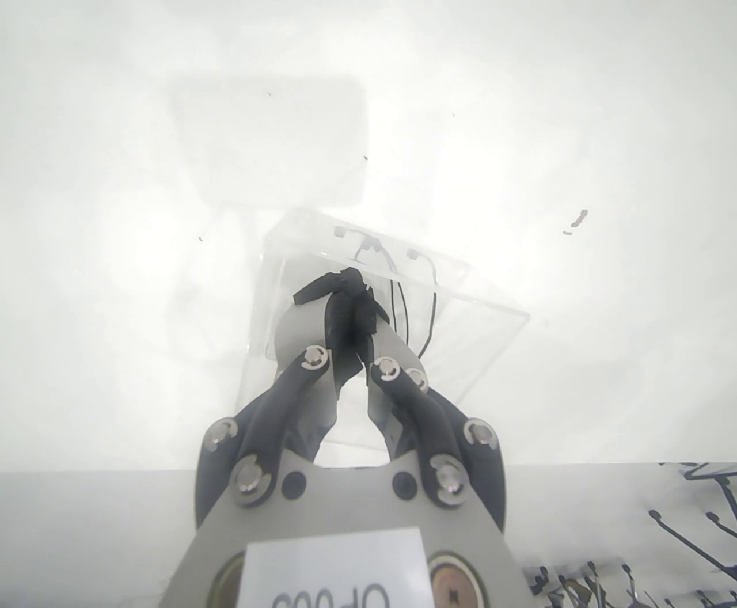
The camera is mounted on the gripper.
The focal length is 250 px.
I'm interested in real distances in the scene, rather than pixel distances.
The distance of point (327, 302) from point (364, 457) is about 0.161 m.
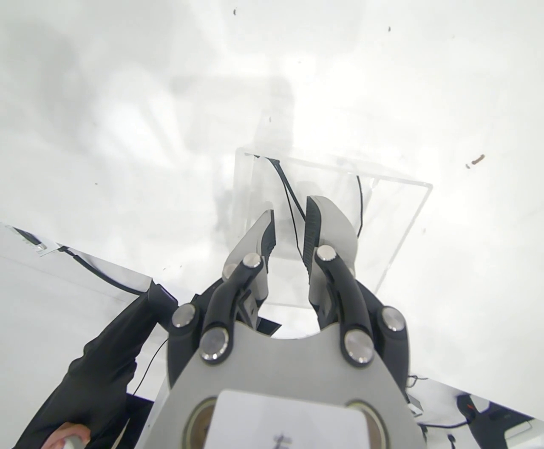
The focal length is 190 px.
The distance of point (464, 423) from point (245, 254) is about 3.159 m.
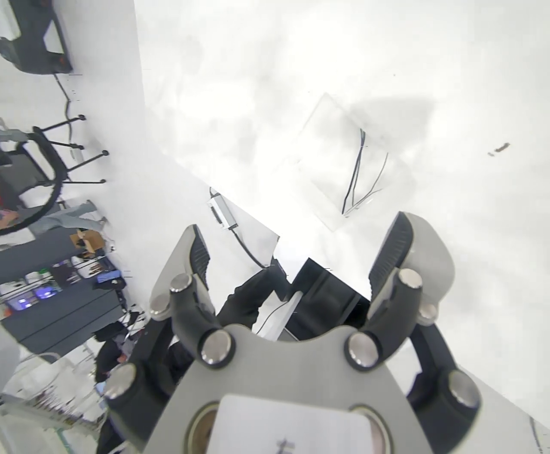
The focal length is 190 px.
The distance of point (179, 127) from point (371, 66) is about 0.304 m.
